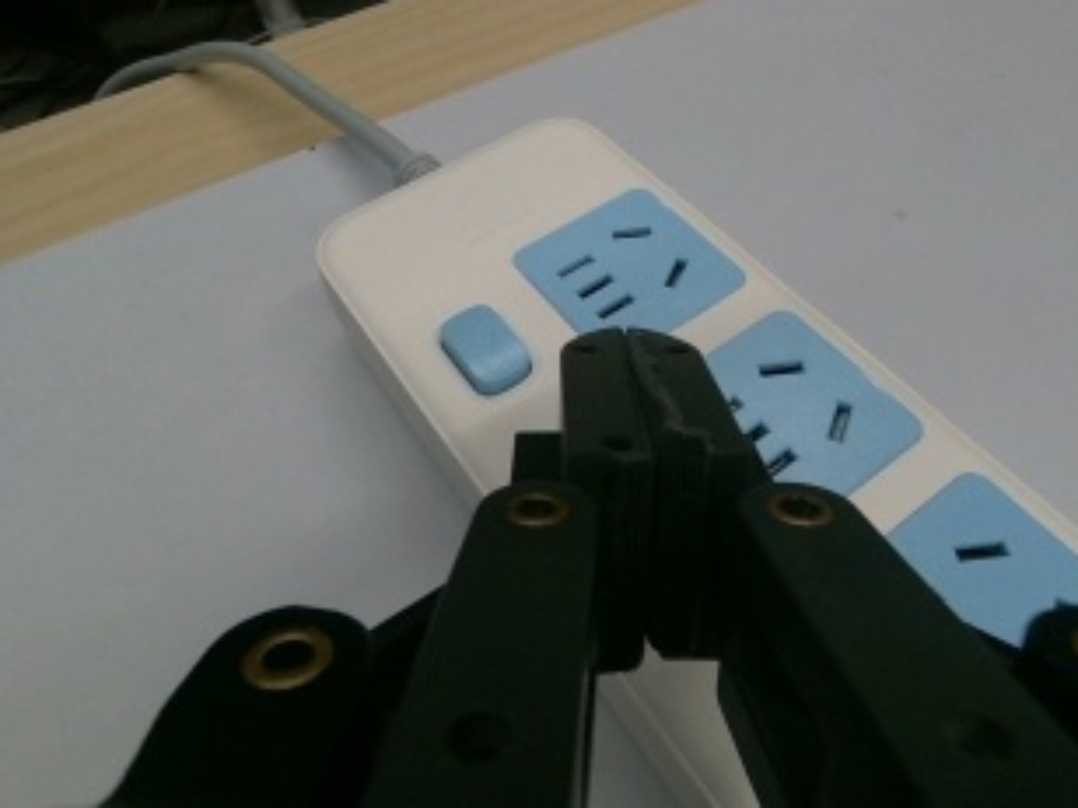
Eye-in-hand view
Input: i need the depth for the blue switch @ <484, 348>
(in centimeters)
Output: ~13.6 cm
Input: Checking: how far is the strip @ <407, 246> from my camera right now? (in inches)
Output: ~6.1 in
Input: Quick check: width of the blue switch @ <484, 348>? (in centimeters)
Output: ~1.2 cm
